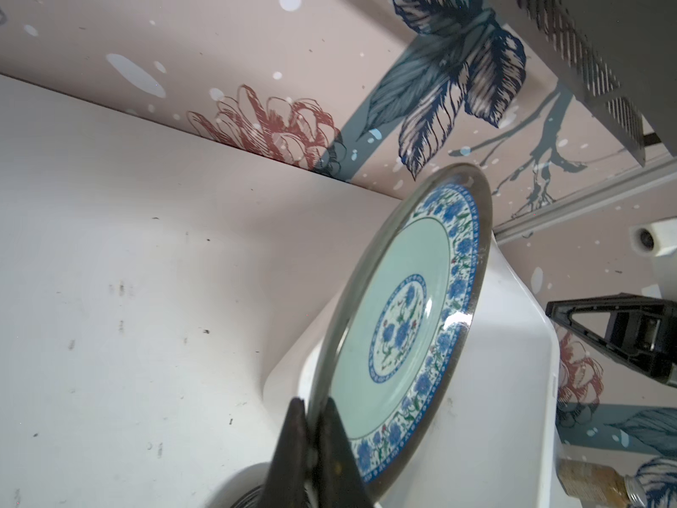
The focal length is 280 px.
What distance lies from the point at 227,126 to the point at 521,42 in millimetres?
405

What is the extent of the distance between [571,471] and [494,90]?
0.710 metres

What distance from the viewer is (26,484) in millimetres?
203

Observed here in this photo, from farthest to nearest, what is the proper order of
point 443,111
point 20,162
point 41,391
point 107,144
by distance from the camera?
point 443,111, point 107,144, point 20,162, point 41,391

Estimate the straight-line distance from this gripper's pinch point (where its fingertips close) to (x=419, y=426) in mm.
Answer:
108

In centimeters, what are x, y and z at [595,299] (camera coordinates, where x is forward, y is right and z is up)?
(31.6, 25.5, -4.2)

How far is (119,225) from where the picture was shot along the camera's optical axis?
297 mm

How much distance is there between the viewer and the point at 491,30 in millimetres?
361

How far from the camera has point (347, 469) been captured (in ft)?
0.219

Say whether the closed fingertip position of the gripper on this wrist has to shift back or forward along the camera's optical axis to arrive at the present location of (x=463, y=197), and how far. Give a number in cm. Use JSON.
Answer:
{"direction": "forward", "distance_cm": 4.5}

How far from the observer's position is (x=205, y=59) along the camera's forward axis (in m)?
0.318

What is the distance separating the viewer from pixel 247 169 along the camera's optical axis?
0.425 meters

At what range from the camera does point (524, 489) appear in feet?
1.178

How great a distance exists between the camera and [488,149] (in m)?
0.571

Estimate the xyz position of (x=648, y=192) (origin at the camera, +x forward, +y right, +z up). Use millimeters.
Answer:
(685, 664, 125)

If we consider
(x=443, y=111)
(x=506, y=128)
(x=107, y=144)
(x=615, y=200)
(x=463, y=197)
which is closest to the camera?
(x=463, y=197)

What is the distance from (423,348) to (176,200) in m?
0.327

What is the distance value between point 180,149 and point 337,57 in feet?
0.773

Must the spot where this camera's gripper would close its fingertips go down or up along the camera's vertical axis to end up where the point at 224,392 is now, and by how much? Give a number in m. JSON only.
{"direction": "down", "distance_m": 0.096}

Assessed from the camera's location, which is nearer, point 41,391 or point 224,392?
point 41,391

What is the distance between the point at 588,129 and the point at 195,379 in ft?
2.424

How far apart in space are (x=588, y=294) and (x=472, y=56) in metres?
0.636

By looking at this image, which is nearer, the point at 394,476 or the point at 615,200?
the point at 394,476

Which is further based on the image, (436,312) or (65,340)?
(65,340)

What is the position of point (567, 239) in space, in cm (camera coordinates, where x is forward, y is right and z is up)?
(78.7, 57.4, 3.5)

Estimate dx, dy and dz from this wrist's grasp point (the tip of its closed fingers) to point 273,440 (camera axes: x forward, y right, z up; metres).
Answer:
(0.233, -0.065, -0.151)

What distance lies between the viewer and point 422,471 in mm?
440
